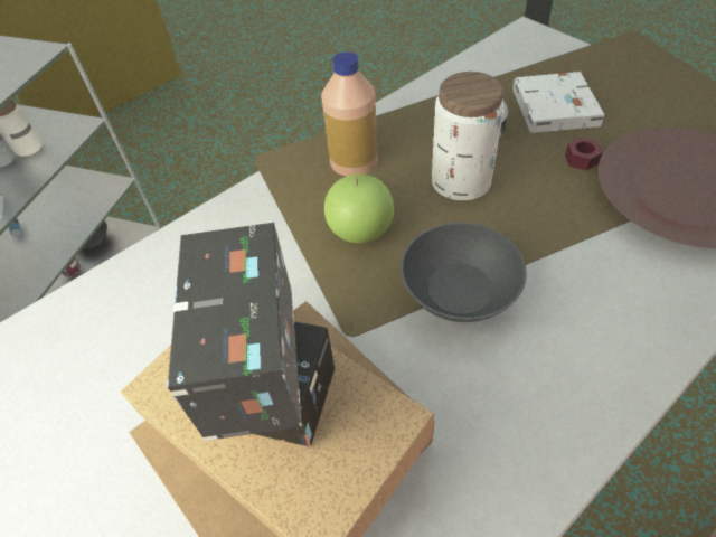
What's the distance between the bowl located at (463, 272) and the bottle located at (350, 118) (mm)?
231 mm
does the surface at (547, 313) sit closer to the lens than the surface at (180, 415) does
no
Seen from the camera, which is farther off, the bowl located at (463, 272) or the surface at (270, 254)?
the bowl located at (463, 272)
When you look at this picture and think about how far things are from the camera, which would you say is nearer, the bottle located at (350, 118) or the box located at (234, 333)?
the box
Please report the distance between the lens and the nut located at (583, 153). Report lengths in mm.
720 mm
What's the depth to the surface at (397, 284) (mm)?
632 mm
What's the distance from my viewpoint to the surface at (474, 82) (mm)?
626 mm
